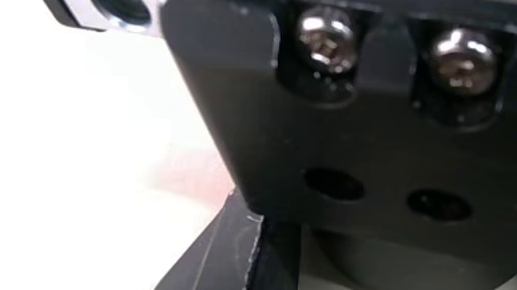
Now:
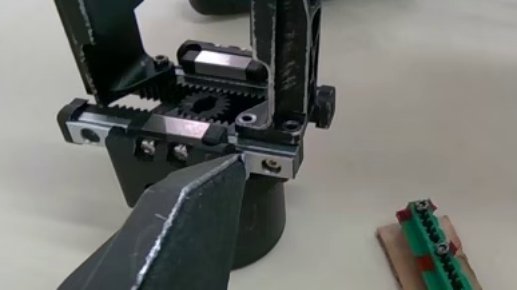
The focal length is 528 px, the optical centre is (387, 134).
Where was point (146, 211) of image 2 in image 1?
on the gripper
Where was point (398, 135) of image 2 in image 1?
out of view
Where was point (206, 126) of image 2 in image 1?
out of view
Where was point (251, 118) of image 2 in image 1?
out of view
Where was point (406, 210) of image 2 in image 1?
out of view
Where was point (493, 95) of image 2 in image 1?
out of view
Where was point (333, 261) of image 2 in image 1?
out of view
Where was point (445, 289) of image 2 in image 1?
out of view
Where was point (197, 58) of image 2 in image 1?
out of view
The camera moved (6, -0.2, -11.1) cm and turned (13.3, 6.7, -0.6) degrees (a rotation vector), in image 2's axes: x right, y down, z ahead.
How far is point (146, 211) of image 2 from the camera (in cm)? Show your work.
In image 1: it moves with the camera, so can't triangulate
Depth ≈ 7.1 cm
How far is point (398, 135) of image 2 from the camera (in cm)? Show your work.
In image 1: out of view, so can't triangulate
Depth ≈ 25.8 cm
